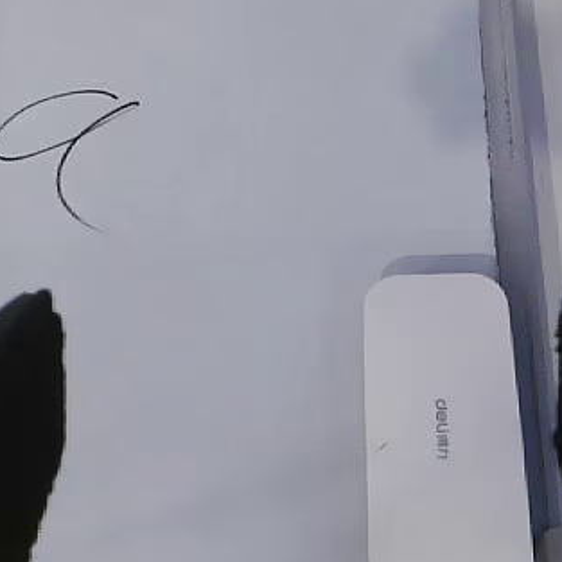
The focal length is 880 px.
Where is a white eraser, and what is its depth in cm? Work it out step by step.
Position in the image: (447, 512)
Opposite edges: (366, 448), (520, 445)
Size in pixels = √((520 − 366)² + (448 − 445)²) = 154 px
True size ≈ 6.1 cm
Distance from the camera = focal length × true size ÷ size in pixels = 880 × 6.1 ÷ 154 = 34.9 cm
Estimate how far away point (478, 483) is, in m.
0.344
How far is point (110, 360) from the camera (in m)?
0.415
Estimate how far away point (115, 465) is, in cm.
39.3
